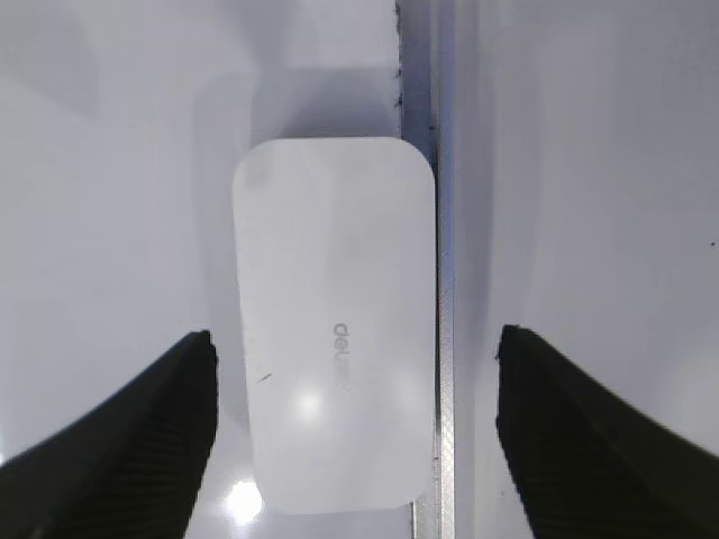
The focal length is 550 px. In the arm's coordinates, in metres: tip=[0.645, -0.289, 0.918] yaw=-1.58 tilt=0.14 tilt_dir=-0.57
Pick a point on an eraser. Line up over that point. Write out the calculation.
Eraser: at (335, 323)
Spot straight below the gripper: (340, 280)
Offset right in the image ≈ -0.002 m
Offset up in the image ≈ -0.015 m
Image right, in the arm's axes = (cos(yaw), sin(yaw)) = (cos(-1.58), sin(-1.58)) = (-0.009, -1.000)
Image up, in the arm's axes = (-sin(yaw), cos(yaw)) = (1.000, -0.009)
Move = offset right × image right + offset up × image up = -0.002 × (-0.009, -1.000) + (-0.015) × (1.000, -0.009) = (-0.015, 0.002) m
Target = tip + move = (0.645, -0.289) + (-0.015, 0.002) = (0.630, -0.287) m
Length of the move = √((-0.015)² + 0.002²) = 0.015 m
Lined up already (within 0.02 m)? 0.015 < 0.02, so yes
